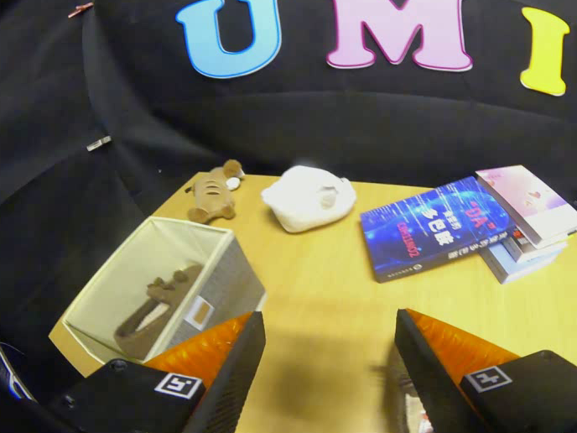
Operator: In this picture, how far from the camera is the brown shoe at (155, 305) (cm)?
Robot: The estimated depth of the brown shoe at (155, 305) from the camera is 44.9 centimetres.
Operator: In this picture, how far from the camera is pixel (240, 101) (cm)?
Robot: The estimated depth of pixel (240, 101) from the camera is 72.7 centimetres.
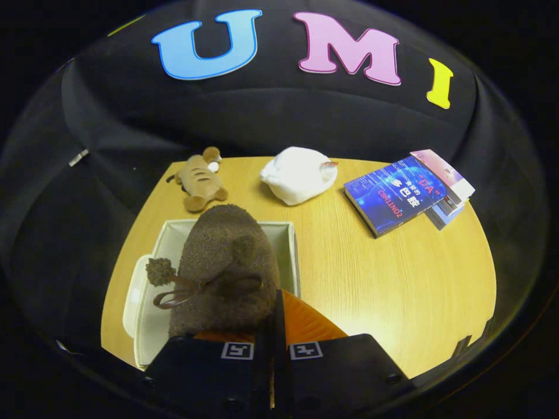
Operator: In this picture, how far from the camera is the open storage box at (291, 244) (cm)?
Robot: The estimated depth of the open storage box at (291, 244) from the camera is 22.2 centimetres.
Operator: In this picture, how far from the camera is the small striped tiger toy at (198, 179) (cm)?
Robot: The estimated depth of the small striped tiger toy at (198, 179) from the camera is 47.0 centimetres.
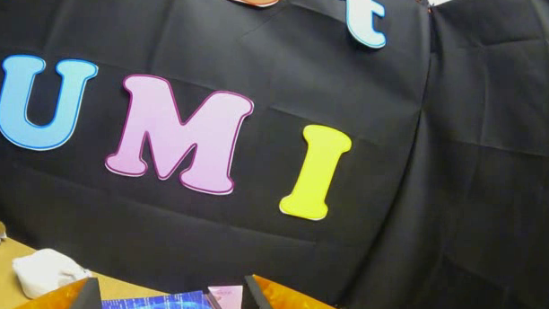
Operator: In this picture, how far from the camera is the white crumpled cloth at (48, 272) (cm)?
Robot: The estimated depth of the white crumpled cloth at (48, 272) from the camera is 42.4 centimetres.
Operator: In this picture, how far from the camera is pixel (314, 39) (cm)?
Robot: The estimated depth of pixel (314, 39) from the camera is 83.5 centimetres.
